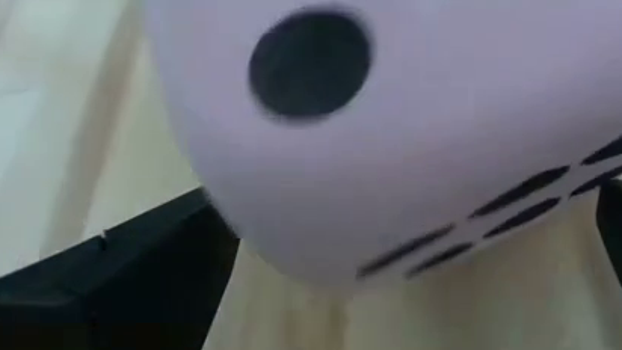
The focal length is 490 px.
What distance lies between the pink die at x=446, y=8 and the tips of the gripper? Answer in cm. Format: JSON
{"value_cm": 5.9}
